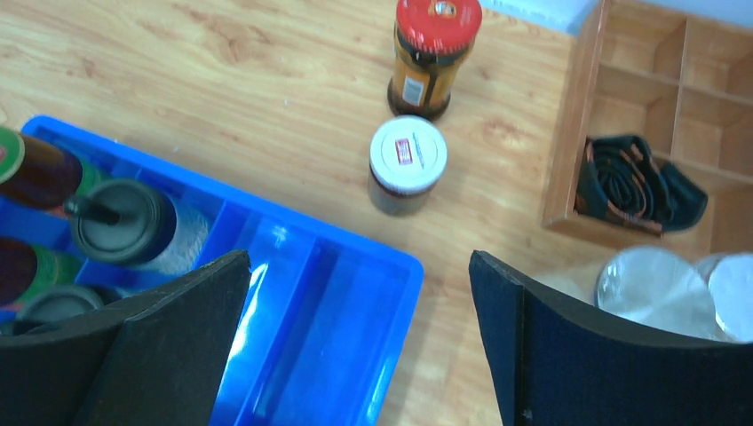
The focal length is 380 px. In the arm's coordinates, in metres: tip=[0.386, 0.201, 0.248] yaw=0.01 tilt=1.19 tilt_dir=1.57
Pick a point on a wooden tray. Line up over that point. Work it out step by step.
Wooden tray: pixel (577, 134)
Spot straight below the gripper: (359, 305)
Offset right in the image ≈ 0.208 m
Offset up in the image ≈ 0.158 m
Image right, in the arm's axes = (cos(yaw), sin(yaw)) = (cos(0.01), sin(0.01)) = (1.000, 0.010)
Image up, in the arm's axes = (-sin(yaw), cos(yaw)) = (-0.010, 1.000)
Move = offset right × image right + offset up × image up = 0.208 × (1.000, 0.010) + 0.158 × (-0.010, 1.000) = (0.206, 0.160) m
New position = tip + move = (0.386, 0.201) + (0.206, 0.160) = (0.592, 0.361) m
Distance to move = √(0.206² + 0.160²) = 0.261 m
Already lined up (within 0.02 m)? 0.261 ≥ 0.02, so no
